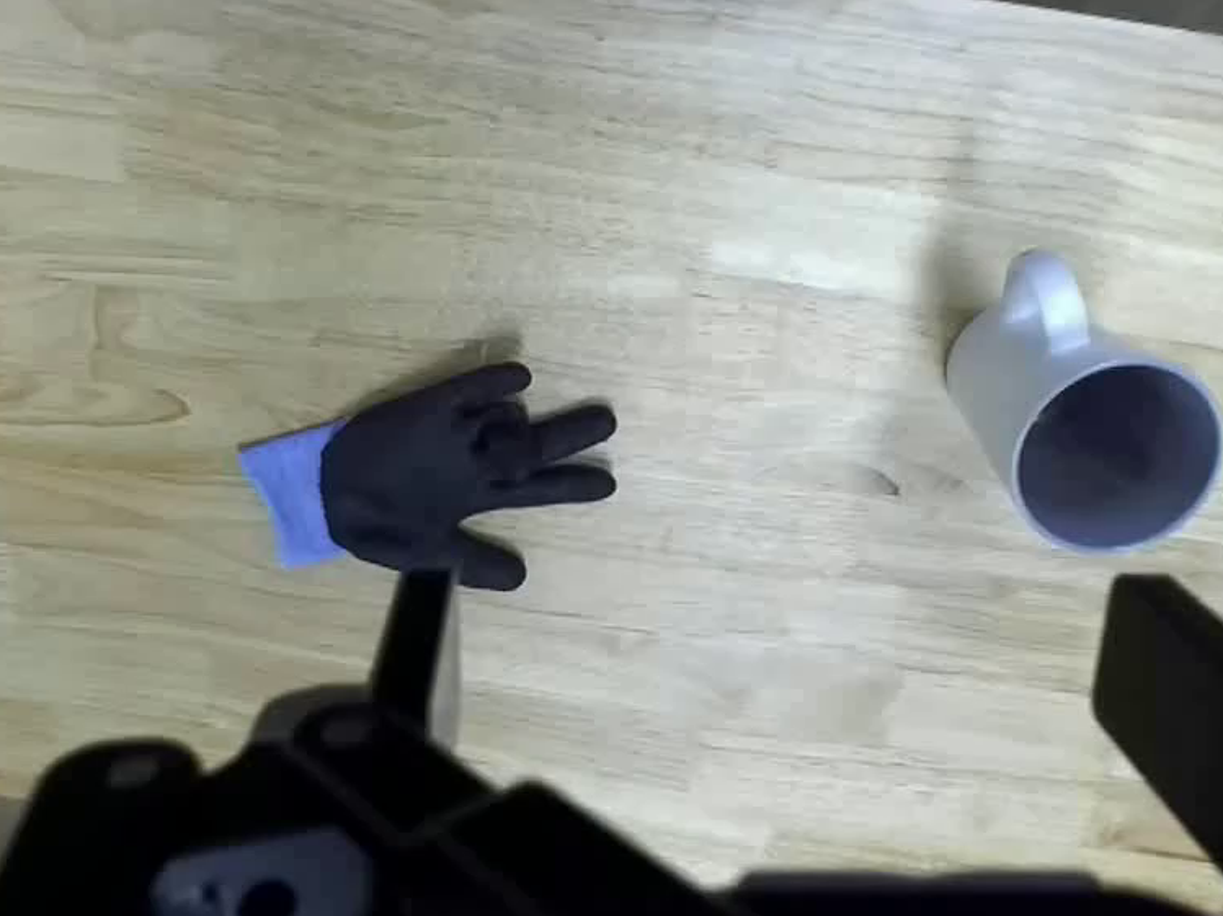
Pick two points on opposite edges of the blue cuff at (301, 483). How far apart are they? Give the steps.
True size: about 7.1 cm
Edge pixels: (289, 435), (322, 561)
Size in the image = sqrt((322 - 289)^2 + (561 - 435)^2) = 130 px
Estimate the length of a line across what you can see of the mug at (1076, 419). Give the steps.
True size: about 13.2 cm
Edge pixels: (969, 323), (1187, 518)
Size in the image = sqrt((1187 - 969)^2 + (518 - 323)^2) = 292 px
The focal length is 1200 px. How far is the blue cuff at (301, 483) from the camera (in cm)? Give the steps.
Distance from the camera = focal length * true size / size in the image = 1200 * 7.1 / 130 = 65.5 cm
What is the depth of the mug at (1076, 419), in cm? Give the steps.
Distance from the camera = focal length * true size / size in the image = 1200 * 13.2 / 292 = 54.2 cm
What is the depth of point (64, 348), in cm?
60.9
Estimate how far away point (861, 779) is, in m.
0.698
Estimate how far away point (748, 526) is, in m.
0.636
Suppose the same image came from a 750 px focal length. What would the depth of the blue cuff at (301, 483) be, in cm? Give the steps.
Distance from the camera = focal length * true size / size in the image = 750 * 7.1 / 130 = 41.0 cm
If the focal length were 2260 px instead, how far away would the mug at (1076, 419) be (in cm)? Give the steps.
Distance from the camera = focal length * true size / size in the image = 2260 * 13.2 / 292 = 102.2 cm
